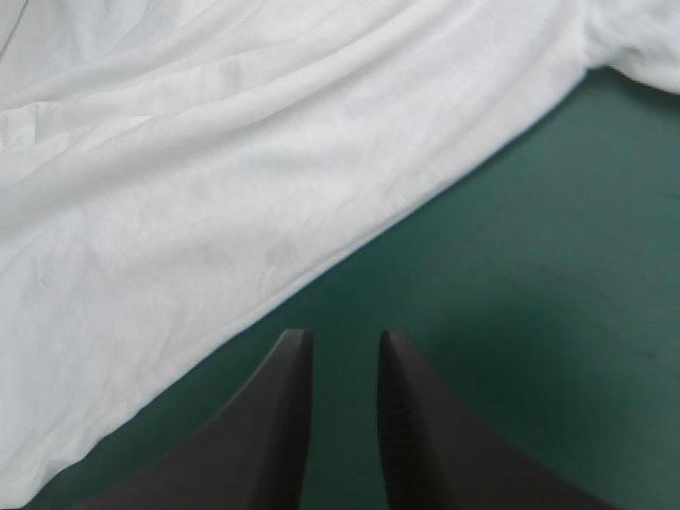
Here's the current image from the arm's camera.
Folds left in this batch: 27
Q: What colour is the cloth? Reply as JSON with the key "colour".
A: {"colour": "white"}
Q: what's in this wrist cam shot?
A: A piece of wrinkled fabric lies across a smooth flat surface, with two dark gripper fingers at the bottom edge.
Q: In which lateral direction, left or right, does the point at [530, 266] sit relative to the gripper? Use a full sentence.
A: Relative to my fingers, the point at [530, 266] is on my right.
Q: How far ahead of the fingertips is the point at [530, 266], measured along the gripper's pointing direction? Give it in mm. Use a full sentence.
A: The fingertips would draw even with the point at [530, 266] after a forward move of 83 millimeters.
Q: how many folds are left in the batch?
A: 27 folds
